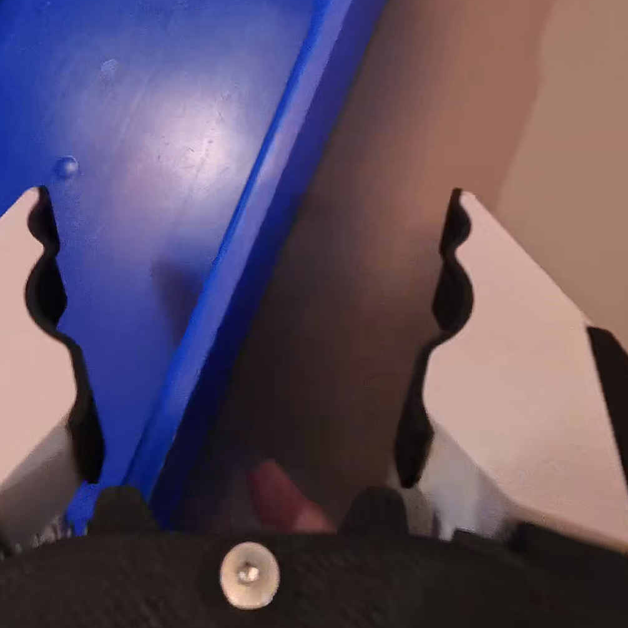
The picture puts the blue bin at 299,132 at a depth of 8.9 centimeters.
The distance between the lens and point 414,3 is 17.3 centimeters.
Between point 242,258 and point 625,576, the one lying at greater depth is point 242,258.
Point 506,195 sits 17.4 centimeters from the camera.
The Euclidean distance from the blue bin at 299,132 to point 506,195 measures 10.8 centimeters.
